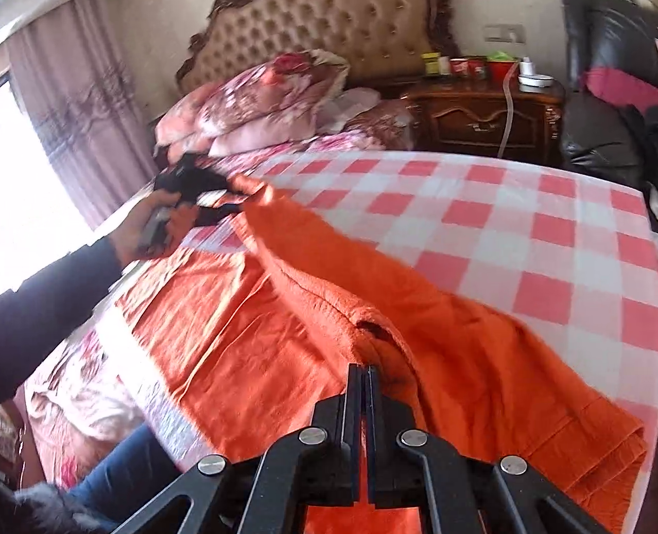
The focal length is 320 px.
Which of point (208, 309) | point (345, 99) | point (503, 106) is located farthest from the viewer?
point (345, 99)

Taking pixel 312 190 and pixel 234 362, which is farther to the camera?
pixel 312 190

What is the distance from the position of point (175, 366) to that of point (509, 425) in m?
0.381

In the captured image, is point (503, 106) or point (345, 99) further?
point (345, 99)

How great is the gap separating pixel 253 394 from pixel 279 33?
6.188 ft

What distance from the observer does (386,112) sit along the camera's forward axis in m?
1.251

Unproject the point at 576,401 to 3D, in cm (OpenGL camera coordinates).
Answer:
(18.4, -9.8, -16.8)

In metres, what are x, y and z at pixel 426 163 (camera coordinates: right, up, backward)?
(0.168, 0.187, -0.523)

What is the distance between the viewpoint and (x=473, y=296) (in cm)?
29.4

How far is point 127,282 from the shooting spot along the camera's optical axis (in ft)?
2.017

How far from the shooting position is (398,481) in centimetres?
6.1

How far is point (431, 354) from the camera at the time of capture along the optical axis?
230 mm

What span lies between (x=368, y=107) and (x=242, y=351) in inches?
53.25

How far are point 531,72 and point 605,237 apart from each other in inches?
37.87

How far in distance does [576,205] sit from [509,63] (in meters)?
0.937

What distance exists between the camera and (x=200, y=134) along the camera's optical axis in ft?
5.322

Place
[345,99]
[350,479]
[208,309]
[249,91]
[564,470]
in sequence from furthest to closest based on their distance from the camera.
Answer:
[345,99], [249,91], [208,309], [564,470], [350,479]

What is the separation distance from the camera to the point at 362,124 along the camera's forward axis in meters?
1.206

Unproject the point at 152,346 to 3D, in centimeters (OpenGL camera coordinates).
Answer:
(-27.3, -11.3, -42.0)

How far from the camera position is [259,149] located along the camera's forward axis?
1.401m

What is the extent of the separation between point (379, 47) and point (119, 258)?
4.798ft

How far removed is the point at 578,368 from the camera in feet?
0.650

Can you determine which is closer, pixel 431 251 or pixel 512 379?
pixel 512 379
